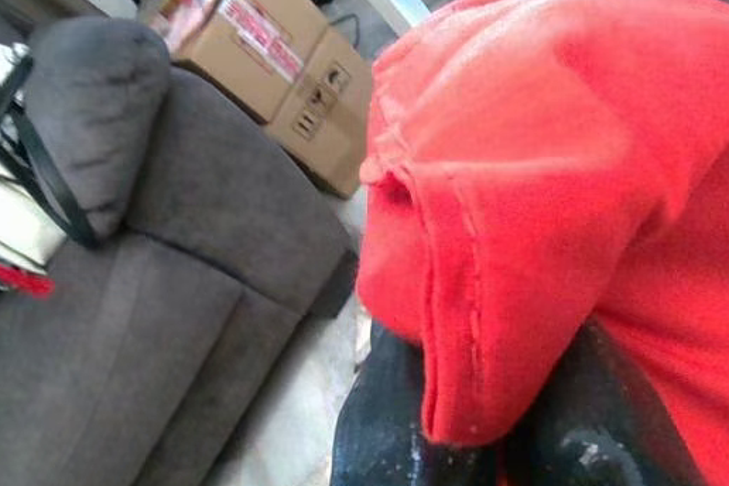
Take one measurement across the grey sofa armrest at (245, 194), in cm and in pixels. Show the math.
Physical size ≈ 21.1 cm
Endpoints: (211, 264), (272, 143)
Size in the image = sqrt((272 - 211)^2 + (264 - 143)^2) = 136 px
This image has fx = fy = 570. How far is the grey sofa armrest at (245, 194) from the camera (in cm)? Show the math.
Depth = focal length * physical size / size in the image = 570 * 21.1 / 136 = 88.4 cm
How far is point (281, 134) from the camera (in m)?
1.090
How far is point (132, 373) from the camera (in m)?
0.849
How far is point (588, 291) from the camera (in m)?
0.063
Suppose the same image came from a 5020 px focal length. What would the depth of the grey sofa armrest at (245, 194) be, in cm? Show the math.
Depth = focal length * physical size / size in the image = 5020 * 21.1 / 136 = 778.8 cm
